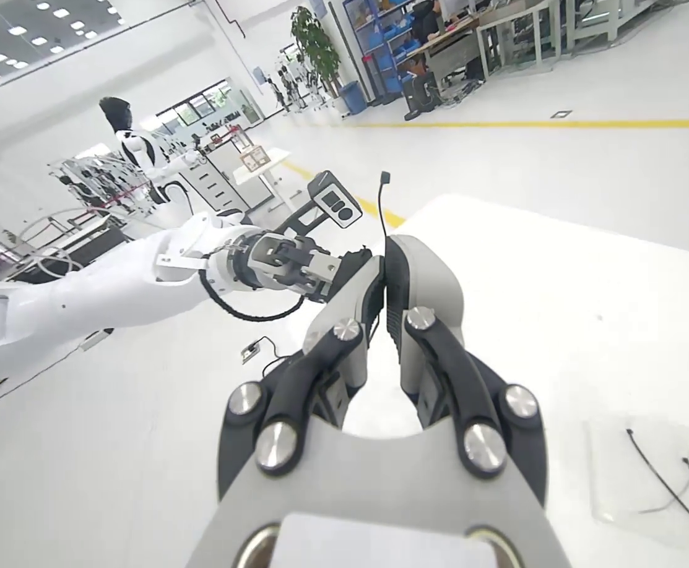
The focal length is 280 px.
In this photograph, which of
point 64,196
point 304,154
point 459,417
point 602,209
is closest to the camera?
point 459,417

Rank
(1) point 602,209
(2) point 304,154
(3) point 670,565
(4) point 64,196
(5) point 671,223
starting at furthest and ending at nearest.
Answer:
1. (4) point 64,196
2. (2) point 304,154
3. (1) point 602,209
4. (5) point 671,223
5. (3) point 670,565

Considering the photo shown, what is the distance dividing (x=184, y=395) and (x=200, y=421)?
0.997 feet

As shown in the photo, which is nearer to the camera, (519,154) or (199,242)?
(199,242)

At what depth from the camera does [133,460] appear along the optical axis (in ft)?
5.781

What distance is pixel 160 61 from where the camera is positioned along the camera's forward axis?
18.577ft

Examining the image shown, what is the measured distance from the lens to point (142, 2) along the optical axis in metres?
5.407

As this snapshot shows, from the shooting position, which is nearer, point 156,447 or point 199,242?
point 199,242

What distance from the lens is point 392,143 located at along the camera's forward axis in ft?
10.810

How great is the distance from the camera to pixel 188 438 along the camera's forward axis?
165.7cm

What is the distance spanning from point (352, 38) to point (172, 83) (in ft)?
13.687

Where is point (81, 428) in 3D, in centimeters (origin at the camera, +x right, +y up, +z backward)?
(-167.3, -90.8, -220.7)

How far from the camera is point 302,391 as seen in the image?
0.072 metres

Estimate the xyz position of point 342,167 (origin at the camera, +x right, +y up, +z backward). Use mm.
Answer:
(-6, 1534, -3494)

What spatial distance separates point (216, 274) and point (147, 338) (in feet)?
9.147

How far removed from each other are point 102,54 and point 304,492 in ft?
26.956

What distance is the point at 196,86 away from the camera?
19.703 ft

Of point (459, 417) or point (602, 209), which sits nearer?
point (459, 417)

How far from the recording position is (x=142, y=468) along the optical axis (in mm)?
1680

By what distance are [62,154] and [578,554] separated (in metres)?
8.230

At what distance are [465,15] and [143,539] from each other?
5.346 meters

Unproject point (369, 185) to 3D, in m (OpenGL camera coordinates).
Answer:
(0.272, 1.033, -2.768)

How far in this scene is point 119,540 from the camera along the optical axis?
1.462m
